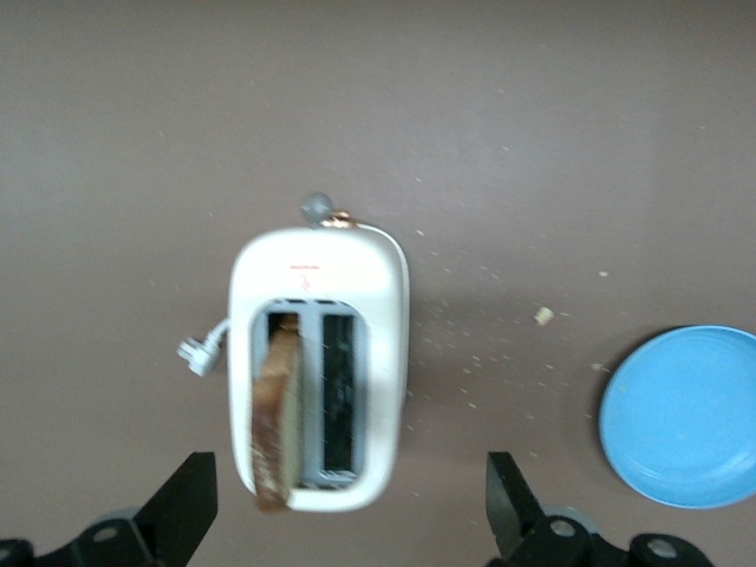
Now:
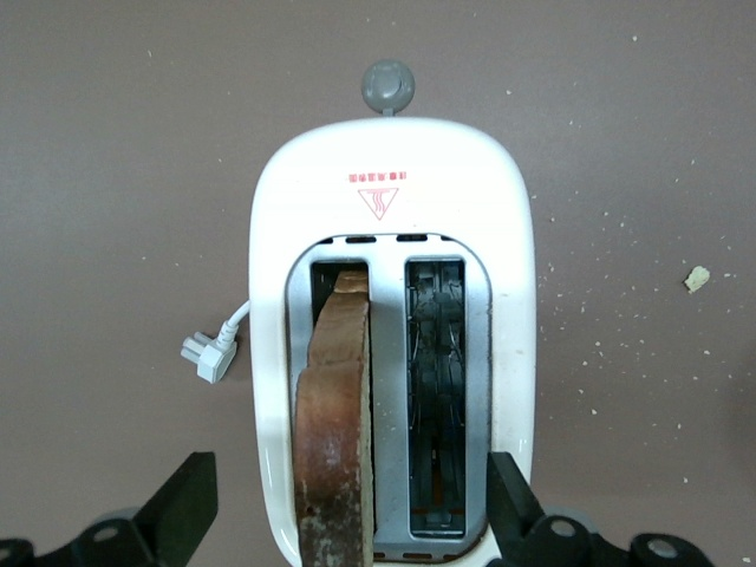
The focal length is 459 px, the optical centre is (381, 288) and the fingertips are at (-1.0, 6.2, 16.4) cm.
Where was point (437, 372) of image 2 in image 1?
[338, 379]
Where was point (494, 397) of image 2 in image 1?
[371, 395]
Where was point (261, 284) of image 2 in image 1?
[236, 323]
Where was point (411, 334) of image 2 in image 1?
[324, 356]
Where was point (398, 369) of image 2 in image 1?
[316, 376]
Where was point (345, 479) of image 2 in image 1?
[272, 432]
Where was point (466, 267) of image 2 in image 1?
[356, 320]
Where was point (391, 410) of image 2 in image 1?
[311, 400]
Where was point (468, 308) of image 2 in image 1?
[357, 343]
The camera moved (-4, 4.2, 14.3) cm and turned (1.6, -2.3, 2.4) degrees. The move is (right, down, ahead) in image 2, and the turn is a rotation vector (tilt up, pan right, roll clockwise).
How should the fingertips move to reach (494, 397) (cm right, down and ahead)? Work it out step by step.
Same point in image 1: (371, 395)
Lens distortion: small
Without the rotation = (371, 395) rotated by (-1.6, 2.3, -2.4) degrees = (394, 409)
Shift in x = 394 - 494 = -100 px
Pixels from centre = 394 - 381 = 13 px
Depth = (focal length * move right - pixels from centre * move ahead) / shift = (459 * (-4) - 13 * 14.3) / (-100) = (-1836 - 185.9) / (-100) = -2021.9 / (-100) = 20.2 cm
Right of the camera = (x - centre x) * depth / focal length = (494 - 381) * 20.2 / 459 = 5.0 cm
Down from the camera = (y - centre y) * depth / focal length = (397 - 288) * 20.2 / 459 = 4.8 cm
Offset = (right, down, depth) - fingertips = (5.0, 4.8, 20.2) - (-1.0, 6.2, 16.4) = (6.0, -1.4, 3.8) cm
Between the fingers? no
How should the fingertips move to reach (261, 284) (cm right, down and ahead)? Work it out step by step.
Same point in image 1: (236, 323)
Lens distortion: small
Without the rotation = (236, 323) rotated by (-1.6, 2.3, -2.4) degrees = (257, 341)
Shift in y = 341 - 284 = 57 px
Pixels from centre = 341 - 288 = 53 px
Depth = (focal length * move down - pixels from centre * move ahead) / shift = (459 * 4.2 - 53 * 14.3) / 57 = (1927.8 - 757.9) / 57 = 1169.9 / 57 = 20.5 cm
Right of the camera = (x - centre x) * depth / focal length = (261 - 381) * 20.5 / 459 = -5.4 cm
Down from the camera = (y - centre y) * depth / focal length = (284 - 288) * 20.5 / 459 = -0.2 cm
Offset = (right, down, depth) - fingertips = (-5.4, -0.2, 20.5) - (-1.0, 6.2, 16.4) = (-4.4, -6.4, 4.1) cm
Between the fingers? no
